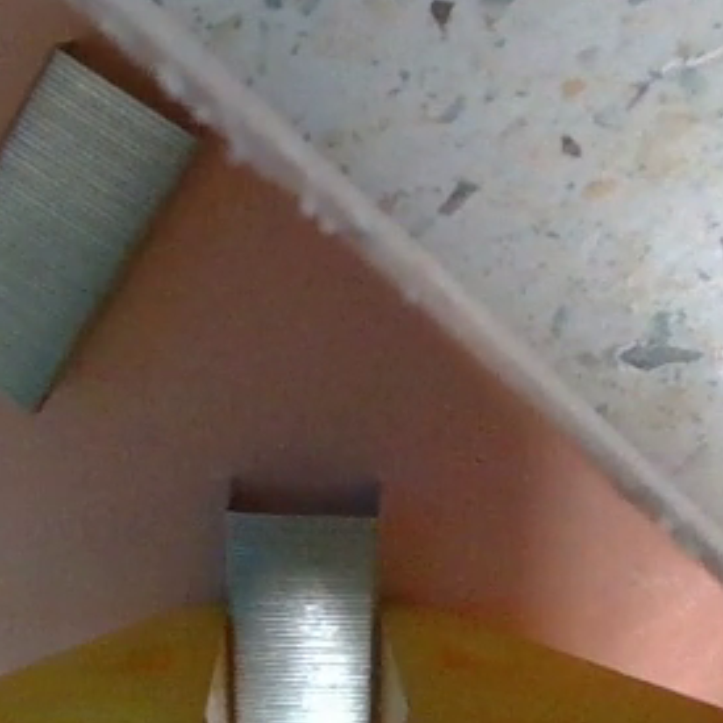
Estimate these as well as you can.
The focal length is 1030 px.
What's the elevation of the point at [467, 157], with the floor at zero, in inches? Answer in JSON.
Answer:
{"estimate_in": 0.0}
